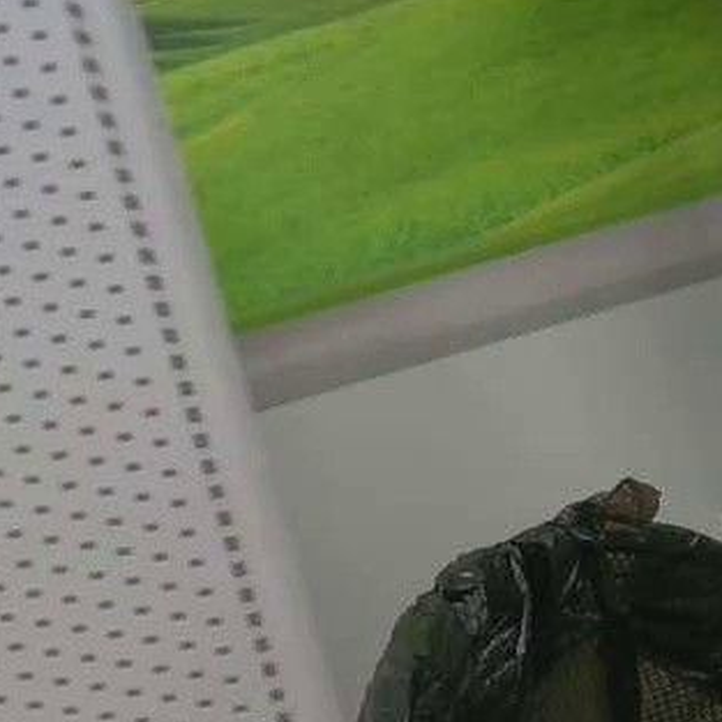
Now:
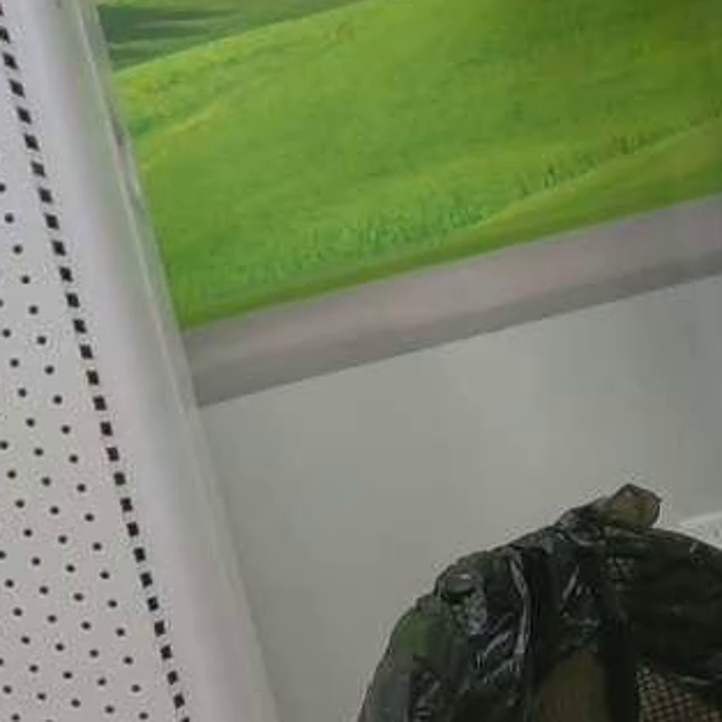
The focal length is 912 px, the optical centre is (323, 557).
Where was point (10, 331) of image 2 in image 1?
[95, 337]
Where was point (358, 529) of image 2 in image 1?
[399, 536]
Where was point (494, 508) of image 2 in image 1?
[535, 510]
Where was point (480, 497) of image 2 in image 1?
[521, 499]
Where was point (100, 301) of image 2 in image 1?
[183, 304]
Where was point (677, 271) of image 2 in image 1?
[708, 265]
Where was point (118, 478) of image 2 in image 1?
[208, 486]
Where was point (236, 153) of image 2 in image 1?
[263, 162]
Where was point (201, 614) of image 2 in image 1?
[294, 624]
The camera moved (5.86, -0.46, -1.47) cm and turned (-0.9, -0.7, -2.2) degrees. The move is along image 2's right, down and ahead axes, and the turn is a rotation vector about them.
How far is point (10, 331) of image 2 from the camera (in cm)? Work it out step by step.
In image 1: (95, 337)
Lens distortion: small
With the camera's turn undone = (95, 337) rotated by (0.9, 0.7, 2.2) degrees = (115, 314)
Parallax in x = 115 - 10 = 105 px
Pixels from centre = 115 - 323 = -208 px
Depth = (focal length × move right - pixels from centre × move ahead) / parallax = (912 × 5.86 - (-208) × (-1.47)) / 105 = (5344.32 - 305.76) / 105 = 5038.56 / 105 = 48.0 cm
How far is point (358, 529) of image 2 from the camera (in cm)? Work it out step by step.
In image 1: (399, 536)
Lens distortion: small
With the camera's turn undone = (399, 536) rotated by (0.9, 0.7, 2.2) degrees = (411, 525)
Parallax in x = 411 - 358 = 53 px
Pixels from centre = 411 - 323 = 88 px
Depth = (focal length × move right - pixels from centre × move ahead) / parallax = (912 × 5.86 - 88 × (-1.47)) / 53 = (5344.32 - (-129.36)) / 53 = 5473.68 / 53 = 103.3 cm
